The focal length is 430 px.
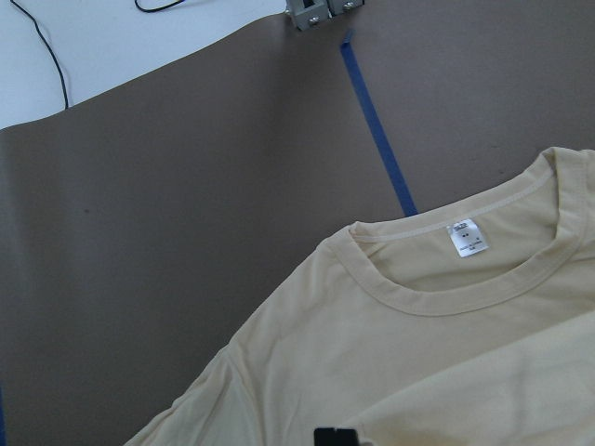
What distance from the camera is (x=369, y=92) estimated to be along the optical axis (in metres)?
0.370

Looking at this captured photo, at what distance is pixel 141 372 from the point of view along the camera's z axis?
0.360 metres

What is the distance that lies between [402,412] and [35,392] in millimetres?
315

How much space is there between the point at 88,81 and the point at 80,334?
36.6cm

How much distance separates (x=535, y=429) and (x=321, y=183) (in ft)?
0.762

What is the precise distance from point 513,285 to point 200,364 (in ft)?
0.814

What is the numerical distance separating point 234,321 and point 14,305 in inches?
8.74

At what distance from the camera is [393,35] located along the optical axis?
1.238ft

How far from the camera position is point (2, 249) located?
422mm

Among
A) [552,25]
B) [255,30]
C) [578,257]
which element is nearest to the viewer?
[578,257]

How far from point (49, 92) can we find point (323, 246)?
19.34 inches

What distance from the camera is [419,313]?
31.9 centimetres

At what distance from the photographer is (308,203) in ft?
1.183

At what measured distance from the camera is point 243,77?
0.403 meters

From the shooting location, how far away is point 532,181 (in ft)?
1.058

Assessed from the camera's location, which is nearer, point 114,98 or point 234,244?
point 234,244

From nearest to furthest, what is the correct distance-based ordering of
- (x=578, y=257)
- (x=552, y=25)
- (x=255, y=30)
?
(x=578, y=257), (x=552, y=25), (x=255, y=30)

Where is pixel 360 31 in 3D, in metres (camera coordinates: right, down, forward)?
(0.055, -0.171, 0.385)

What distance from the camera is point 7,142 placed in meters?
0.452

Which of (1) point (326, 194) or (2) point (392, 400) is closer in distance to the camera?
(2) point (392, 400)

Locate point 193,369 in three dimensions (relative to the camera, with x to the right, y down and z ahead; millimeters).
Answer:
(-86, 121, 351)

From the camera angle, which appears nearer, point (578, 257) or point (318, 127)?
point (578, 257)

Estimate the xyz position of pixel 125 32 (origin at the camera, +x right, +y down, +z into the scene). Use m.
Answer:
(-0.238, -0.260, 0.589)
